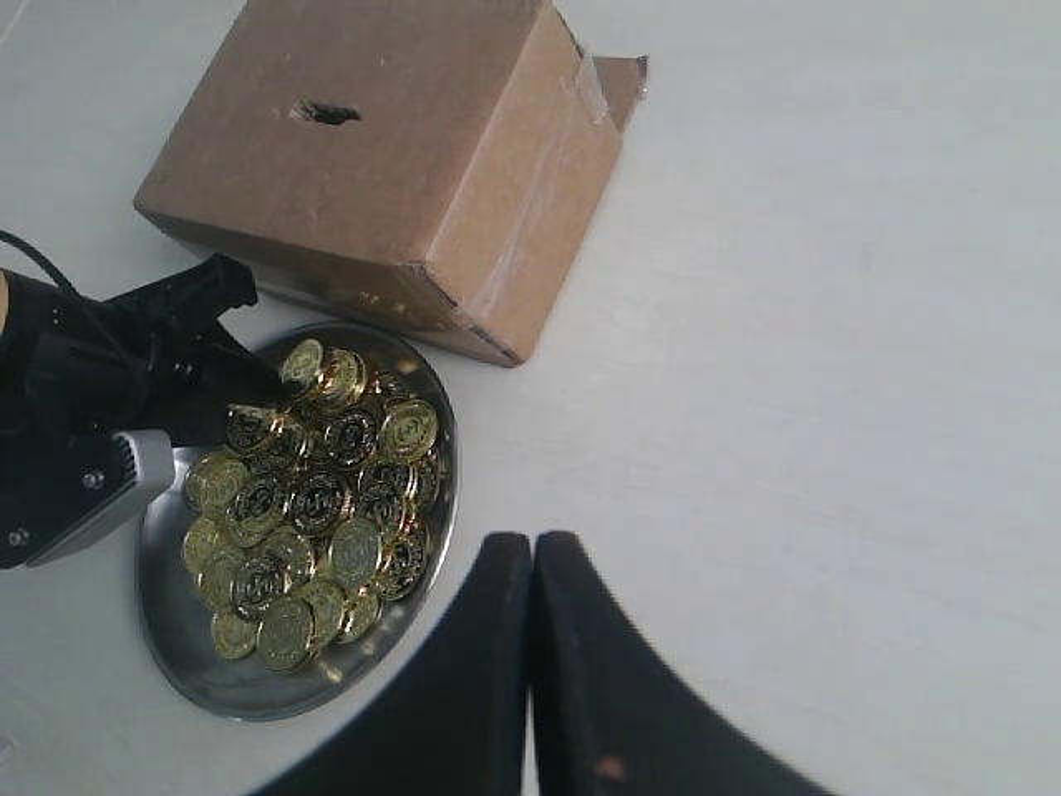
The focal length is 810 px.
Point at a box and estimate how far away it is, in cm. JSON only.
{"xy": [403, 158], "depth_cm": 35.2}
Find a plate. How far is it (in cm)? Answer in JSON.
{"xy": [237, 689], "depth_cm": 40.6}
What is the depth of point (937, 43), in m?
0.393
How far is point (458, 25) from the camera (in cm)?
37.1
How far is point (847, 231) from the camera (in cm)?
37.4
